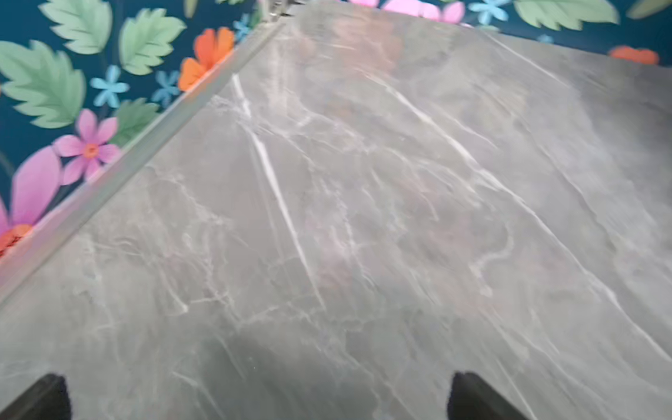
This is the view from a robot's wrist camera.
The point at (481,59) is farther from the camera than the point at (126,288) by 5.8 inches.
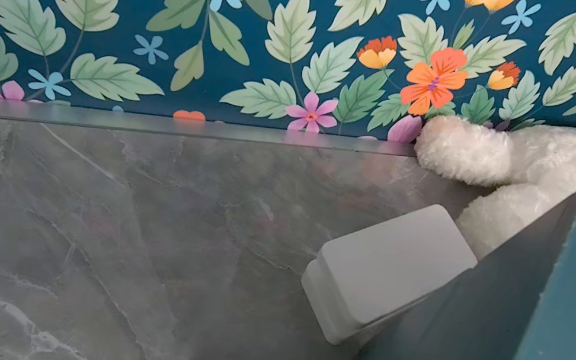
The point at (409,132) is farther from the camera than the point at (105,325) by 7.6 inches.
